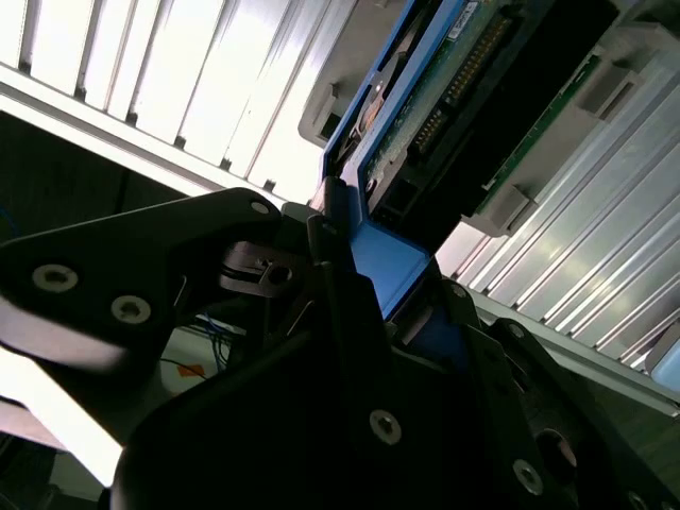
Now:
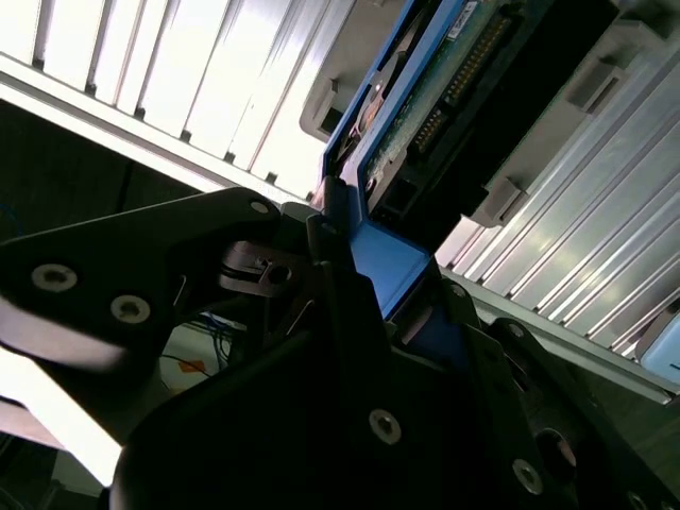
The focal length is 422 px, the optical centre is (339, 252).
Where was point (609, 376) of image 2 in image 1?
[617, 388]
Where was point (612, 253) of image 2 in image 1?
[623, 262]
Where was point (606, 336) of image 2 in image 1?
[614, 347]
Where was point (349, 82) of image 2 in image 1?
[349, 87]
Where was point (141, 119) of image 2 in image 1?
[133, 125]
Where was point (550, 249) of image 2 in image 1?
[559, 258]
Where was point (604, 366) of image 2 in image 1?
[612, 377]
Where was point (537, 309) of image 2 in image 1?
[543, 320]
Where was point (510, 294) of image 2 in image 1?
[516, 305]
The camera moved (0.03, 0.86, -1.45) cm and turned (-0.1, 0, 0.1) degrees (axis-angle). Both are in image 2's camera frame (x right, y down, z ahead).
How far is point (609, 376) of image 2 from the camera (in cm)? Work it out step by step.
Same point in image 1: (617, 388)
Lens distortion: small
Corrected for the turn = (617, 388) rotated by (0.1, 0, -0.1) degrees = (617, 387)
Disparity in y = 387 − 376 = 11 px
Pixels from centre = 387 − 252 = 135 px
Depth = (focal length × move down − pixels from centre × move ahead) ÷ disparity = (422 × 0.86 − 135 × (-1.45)) ÷ 11 = (362.92 − (-195.75)) ÷ 11 = 558.67 ÷ 11 = 50.8 cm
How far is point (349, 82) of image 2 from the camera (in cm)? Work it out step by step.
Same point in image 1: (349, 87)
Lens distortion: small
Corrected for the turn = (349, 87) rotated by (0.1, 0, -0.1) degrees = (349, 86)
Disparity in y = 86 − 82 = 4 px, too small to triangulate
Depth by eye ≈ 32.5 cm
